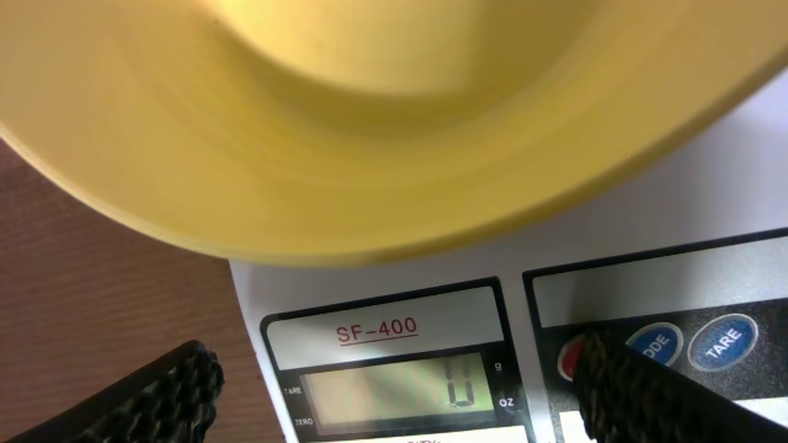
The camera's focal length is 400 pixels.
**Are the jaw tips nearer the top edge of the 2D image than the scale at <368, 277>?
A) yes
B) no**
B) no

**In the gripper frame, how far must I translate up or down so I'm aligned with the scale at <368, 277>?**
Up by 1.4cm

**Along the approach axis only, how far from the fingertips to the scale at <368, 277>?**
1.6cm

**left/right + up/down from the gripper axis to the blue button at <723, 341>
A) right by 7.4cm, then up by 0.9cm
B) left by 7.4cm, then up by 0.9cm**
A) right by 7.4cm, then up by 0.9cm

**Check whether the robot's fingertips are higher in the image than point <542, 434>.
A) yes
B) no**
A) yes

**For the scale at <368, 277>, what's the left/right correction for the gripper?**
Left by 0.7cm

